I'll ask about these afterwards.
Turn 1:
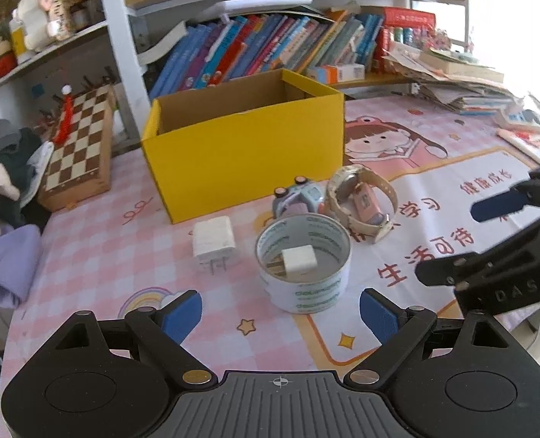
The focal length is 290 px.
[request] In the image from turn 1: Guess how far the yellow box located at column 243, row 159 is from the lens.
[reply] Looks like 32.4 centimeters.
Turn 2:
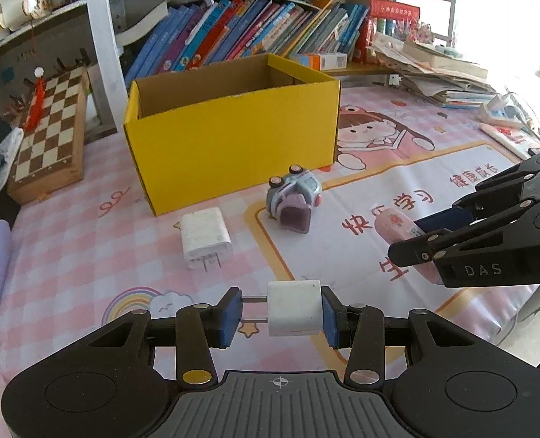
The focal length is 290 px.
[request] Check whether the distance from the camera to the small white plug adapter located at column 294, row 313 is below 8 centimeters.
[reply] No.
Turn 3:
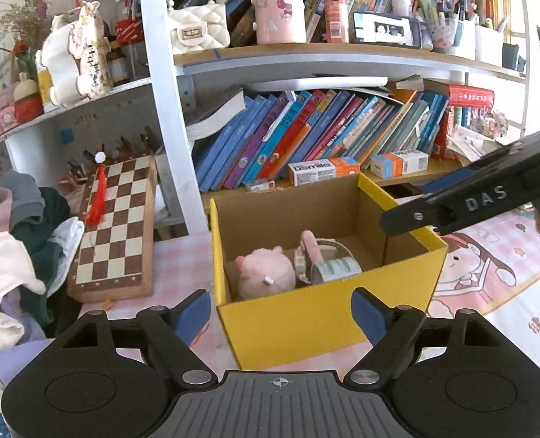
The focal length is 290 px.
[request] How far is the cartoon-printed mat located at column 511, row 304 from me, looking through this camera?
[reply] It's 29.3 centimeters away.
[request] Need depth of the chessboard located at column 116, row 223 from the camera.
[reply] That's 43.2 centimeters.
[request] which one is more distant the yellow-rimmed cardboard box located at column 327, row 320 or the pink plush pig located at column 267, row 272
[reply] Probably the pink plush pig.
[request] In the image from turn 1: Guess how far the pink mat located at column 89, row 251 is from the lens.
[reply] The camera is 33.2 centimeters from the pink mat located at column 89, row 251.
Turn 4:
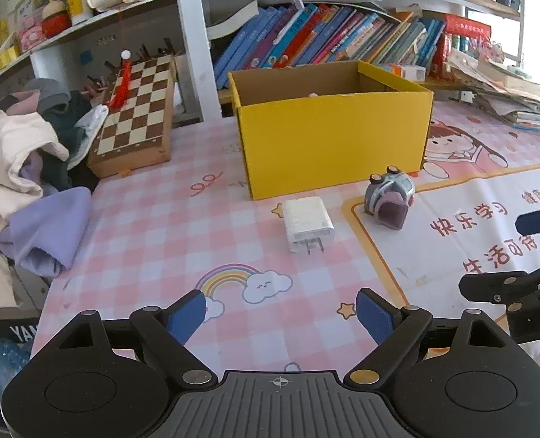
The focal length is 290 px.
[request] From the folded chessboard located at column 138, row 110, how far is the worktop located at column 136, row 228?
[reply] It comes to 25.3 centimeters.
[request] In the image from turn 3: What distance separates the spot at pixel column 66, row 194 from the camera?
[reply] 57.6 centimeters.
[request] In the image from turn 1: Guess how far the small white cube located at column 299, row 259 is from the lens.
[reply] About 24.9 centimeters from the camera.
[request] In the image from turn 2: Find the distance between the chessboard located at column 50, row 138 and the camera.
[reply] 36.6 centimeters or so.
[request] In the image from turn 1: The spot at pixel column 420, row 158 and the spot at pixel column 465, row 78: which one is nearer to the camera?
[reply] The spot at pixel column 420, row 158 sits closer.
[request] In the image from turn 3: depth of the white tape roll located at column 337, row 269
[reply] Its depth is about 30.2 centimeters.
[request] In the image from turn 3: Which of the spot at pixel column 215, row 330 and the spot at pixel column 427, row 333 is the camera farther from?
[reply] Farther: the spot at pixel column 215, row 330
